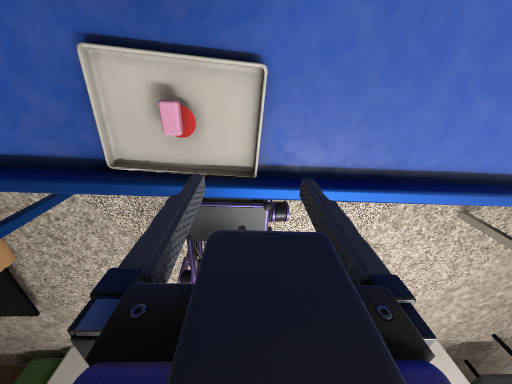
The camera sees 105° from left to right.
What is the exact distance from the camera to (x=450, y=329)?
7.240ft

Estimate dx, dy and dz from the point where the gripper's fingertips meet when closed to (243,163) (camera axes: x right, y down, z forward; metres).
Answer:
(-0.021, -0.047, 0.197)

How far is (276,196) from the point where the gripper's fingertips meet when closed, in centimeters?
19.0

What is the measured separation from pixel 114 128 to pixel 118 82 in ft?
0.238

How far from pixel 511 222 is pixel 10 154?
105.96 inches

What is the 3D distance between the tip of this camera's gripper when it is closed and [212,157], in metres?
0.212

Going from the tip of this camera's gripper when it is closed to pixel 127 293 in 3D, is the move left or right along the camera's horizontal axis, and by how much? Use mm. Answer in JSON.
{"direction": "left", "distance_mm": 34}

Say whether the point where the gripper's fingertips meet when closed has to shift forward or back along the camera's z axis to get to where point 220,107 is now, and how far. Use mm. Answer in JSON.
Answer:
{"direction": "forward", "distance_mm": 152}

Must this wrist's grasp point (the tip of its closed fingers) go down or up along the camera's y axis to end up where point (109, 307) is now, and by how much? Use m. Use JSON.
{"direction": "down", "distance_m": 0.041}

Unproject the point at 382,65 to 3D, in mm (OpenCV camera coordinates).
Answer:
(195, -195, 306)

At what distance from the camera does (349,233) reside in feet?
0.337

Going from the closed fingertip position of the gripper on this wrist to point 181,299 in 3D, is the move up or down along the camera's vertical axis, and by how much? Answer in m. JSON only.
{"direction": "down", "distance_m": 0.036}

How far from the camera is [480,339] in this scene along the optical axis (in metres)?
2.333

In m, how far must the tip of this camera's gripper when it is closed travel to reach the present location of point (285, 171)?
0.223

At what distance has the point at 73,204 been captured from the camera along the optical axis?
4.323ft

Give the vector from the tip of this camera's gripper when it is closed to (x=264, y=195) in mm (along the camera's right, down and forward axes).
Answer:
(17, 12, 184)

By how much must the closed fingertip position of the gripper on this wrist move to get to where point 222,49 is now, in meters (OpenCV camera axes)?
(-0.047, -0.202, 0.121)

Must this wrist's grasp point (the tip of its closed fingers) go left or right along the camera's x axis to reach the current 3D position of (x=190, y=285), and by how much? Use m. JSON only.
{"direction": "left", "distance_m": 0.018}

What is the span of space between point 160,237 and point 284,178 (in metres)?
0.308

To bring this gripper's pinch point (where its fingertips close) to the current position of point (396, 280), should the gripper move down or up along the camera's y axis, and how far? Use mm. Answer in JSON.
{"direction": "down", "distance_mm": 40}
